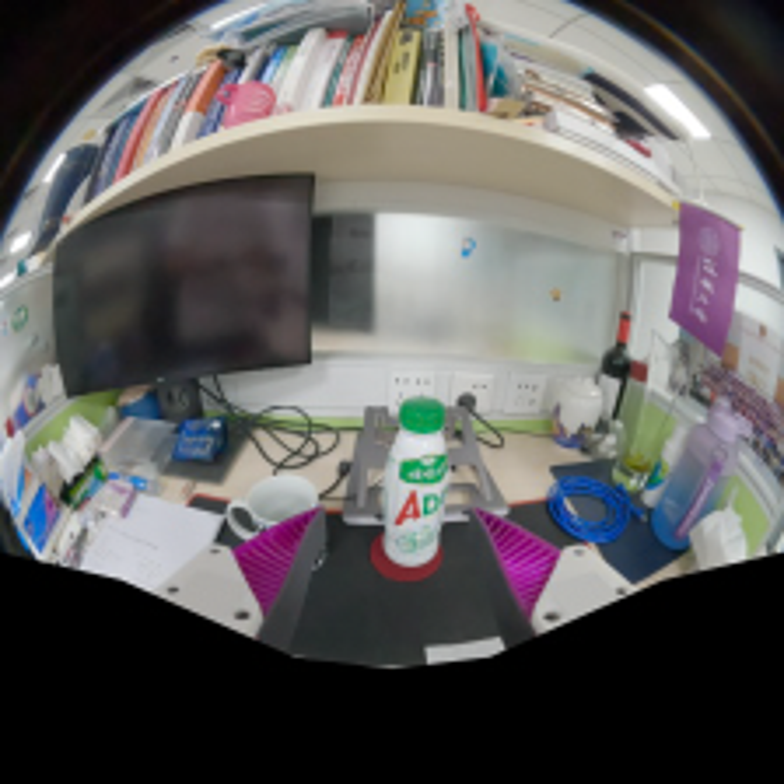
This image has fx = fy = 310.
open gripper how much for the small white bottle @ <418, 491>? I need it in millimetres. 59
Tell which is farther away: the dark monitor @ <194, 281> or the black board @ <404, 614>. dark monitor
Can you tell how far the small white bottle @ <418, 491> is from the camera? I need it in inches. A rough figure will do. 10
